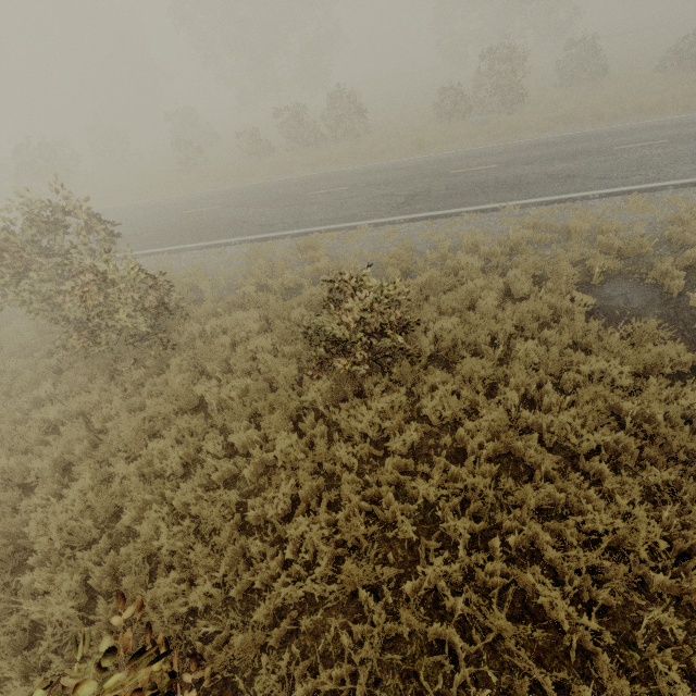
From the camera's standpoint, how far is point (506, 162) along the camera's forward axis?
536 inches

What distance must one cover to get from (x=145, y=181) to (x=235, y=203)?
1153 cm

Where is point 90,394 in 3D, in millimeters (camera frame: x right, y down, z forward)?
(-5251, 944, 7105)

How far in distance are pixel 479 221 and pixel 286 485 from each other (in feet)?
31.7

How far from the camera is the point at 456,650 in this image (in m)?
3.60

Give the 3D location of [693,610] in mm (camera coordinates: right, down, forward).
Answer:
(3523, 2680, 3551)

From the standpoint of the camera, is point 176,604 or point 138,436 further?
point 138,436

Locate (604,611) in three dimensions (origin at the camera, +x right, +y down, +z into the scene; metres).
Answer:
(2.69, 2.77, 3.66)

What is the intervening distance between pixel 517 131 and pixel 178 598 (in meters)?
21.6

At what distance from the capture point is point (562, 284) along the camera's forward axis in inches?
294

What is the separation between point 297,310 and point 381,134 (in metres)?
19.4

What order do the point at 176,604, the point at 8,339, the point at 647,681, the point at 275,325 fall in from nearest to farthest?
the point at 647,681 < the point at 176,604 < the point at 275,325 < the point at 8,339

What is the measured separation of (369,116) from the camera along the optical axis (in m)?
27.6

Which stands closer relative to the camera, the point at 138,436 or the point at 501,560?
the point at 501,560

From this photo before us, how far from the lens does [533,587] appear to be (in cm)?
361

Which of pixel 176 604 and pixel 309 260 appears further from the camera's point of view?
pixel 309 260

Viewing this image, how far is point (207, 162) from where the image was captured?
2358 cm

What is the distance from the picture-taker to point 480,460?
16.6ft

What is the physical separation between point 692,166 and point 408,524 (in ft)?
45.9

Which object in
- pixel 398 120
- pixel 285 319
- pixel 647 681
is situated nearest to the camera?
pixel 647 681

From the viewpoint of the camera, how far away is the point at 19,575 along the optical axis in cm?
495

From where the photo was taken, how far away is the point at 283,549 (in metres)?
4.64
